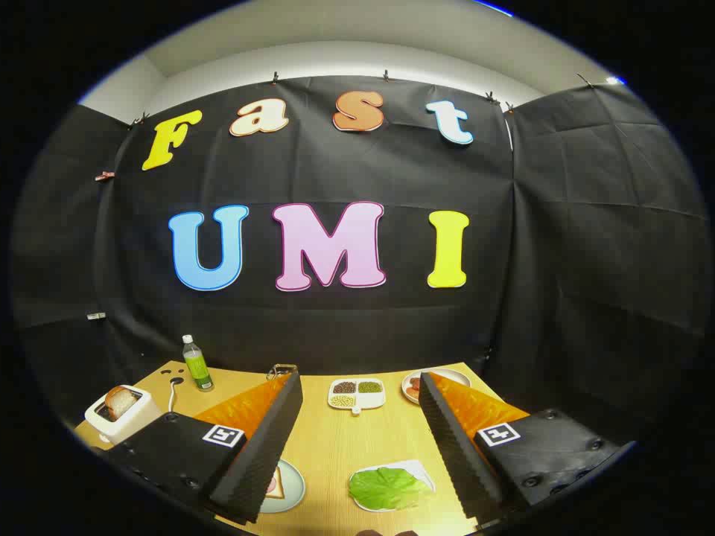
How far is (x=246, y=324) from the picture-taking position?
77.1cm

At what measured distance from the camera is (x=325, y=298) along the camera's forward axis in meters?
0.79

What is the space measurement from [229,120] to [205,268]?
0.69 m

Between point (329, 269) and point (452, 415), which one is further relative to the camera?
point (329, 269)

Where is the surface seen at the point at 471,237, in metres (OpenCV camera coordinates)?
(0.427, -0.134, 0.841)

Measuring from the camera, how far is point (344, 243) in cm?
78.0

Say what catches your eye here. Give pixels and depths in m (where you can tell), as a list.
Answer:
- table [345, 438]: 0.414 m
- white tray [419, 470]
- leafy greens [387, 487]
- bottle [196, 362]: 0.558 m
- toaster [125, 421]

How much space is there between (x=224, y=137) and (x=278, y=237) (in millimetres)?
544

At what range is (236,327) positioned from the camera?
76.8cm

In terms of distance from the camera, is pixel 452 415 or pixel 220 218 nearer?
pixel 452 415

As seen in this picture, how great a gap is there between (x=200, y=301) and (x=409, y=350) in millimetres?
793

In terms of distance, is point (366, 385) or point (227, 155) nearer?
point (366, 385)

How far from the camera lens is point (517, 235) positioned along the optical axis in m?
0.86

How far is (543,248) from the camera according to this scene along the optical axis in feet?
2.54

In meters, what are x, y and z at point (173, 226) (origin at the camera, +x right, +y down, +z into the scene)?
(-0.691, -0.187, 0.718)

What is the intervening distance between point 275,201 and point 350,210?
0.832ft

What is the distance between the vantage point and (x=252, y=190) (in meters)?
0.74

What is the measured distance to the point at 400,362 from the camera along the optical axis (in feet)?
2.71
